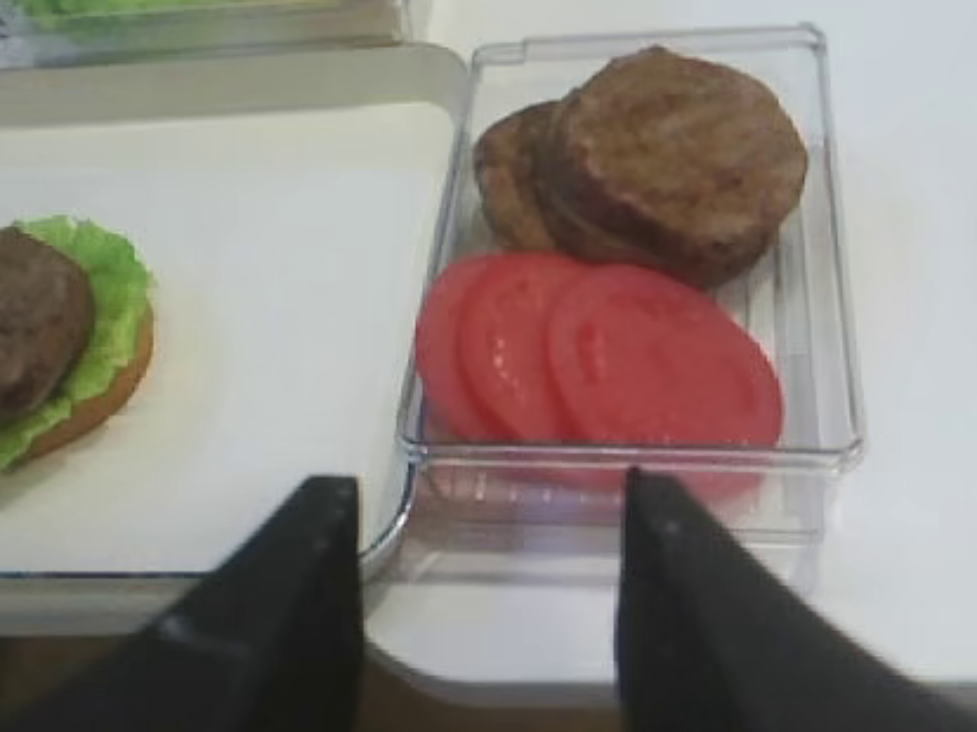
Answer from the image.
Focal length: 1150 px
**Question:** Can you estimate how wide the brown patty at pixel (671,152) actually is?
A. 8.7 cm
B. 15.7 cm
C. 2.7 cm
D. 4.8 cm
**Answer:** A

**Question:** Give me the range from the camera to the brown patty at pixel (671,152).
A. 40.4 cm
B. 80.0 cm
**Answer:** A

